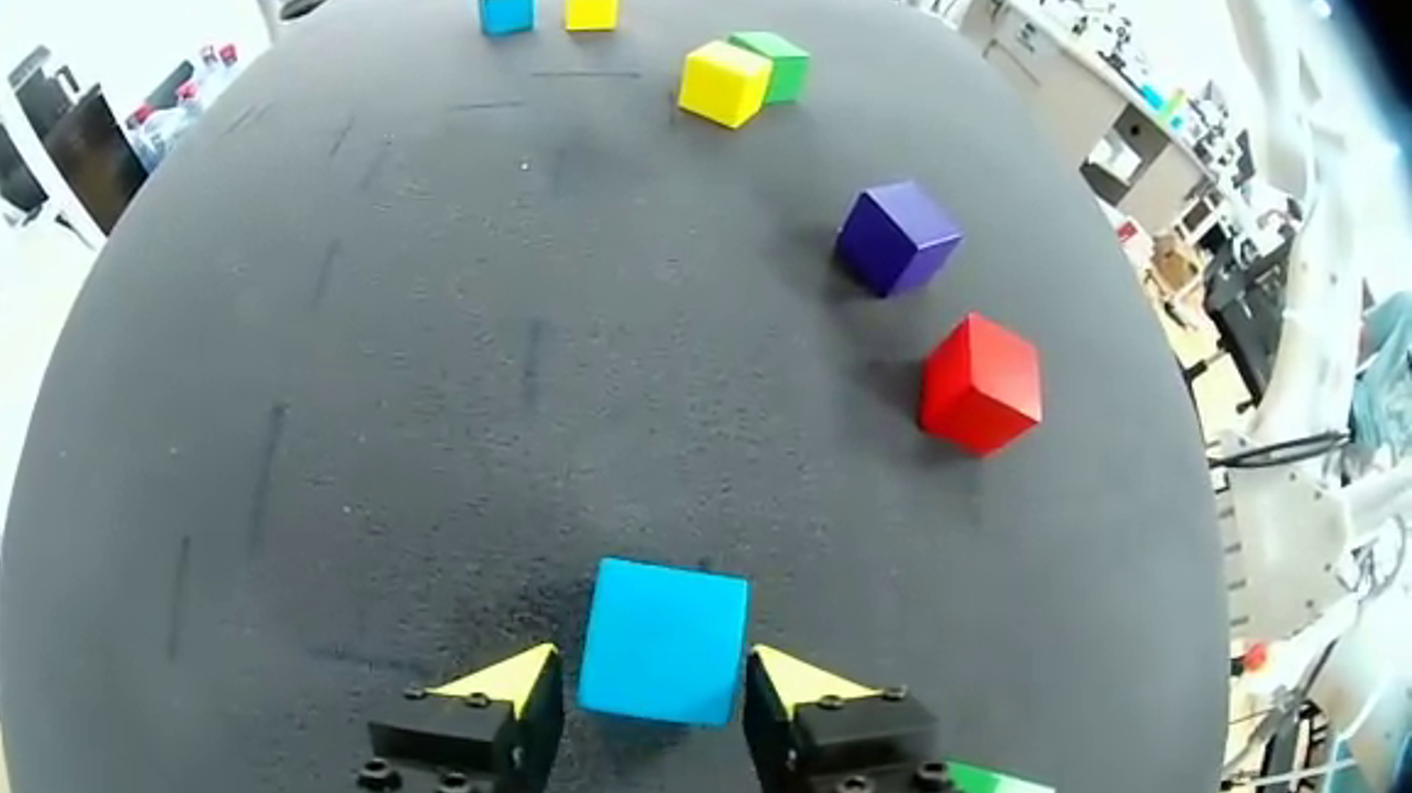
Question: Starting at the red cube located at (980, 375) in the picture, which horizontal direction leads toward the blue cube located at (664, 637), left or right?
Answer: left

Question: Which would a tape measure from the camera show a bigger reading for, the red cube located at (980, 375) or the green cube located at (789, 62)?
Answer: the green cube

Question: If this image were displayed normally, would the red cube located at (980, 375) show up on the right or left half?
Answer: right

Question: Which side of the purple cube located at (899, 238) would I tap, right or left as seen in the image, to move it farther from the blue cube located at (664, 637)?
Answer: left

